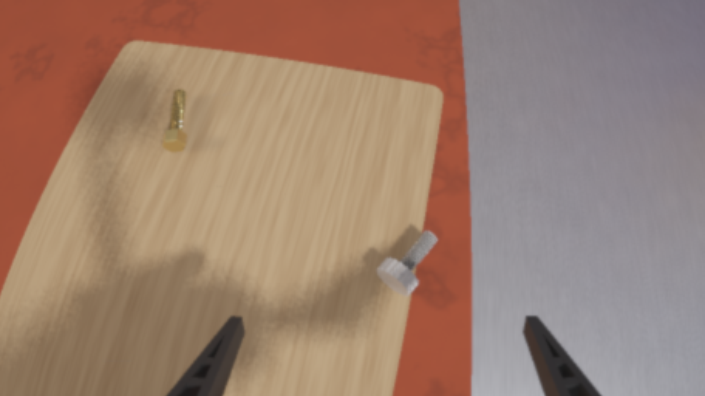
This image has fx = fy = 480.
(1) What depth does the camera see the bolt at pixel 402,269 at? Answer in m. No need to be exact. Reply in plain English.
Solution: The bolt at pixel 402,269 sits about 0.21 meters away.
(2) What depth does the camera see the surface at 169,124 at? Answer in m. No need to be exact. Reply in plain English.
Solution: The surface at 169,124 sits about 0.27 meters away.
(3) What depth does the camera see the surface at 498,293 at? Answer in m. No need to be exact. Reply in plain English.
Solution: The surface at 498,293 sits about 0.86 meters away.
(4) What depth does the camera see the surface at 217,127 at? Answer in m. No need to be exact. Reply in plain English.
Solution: The surface at 217,127 sits about 0.27 meters away.
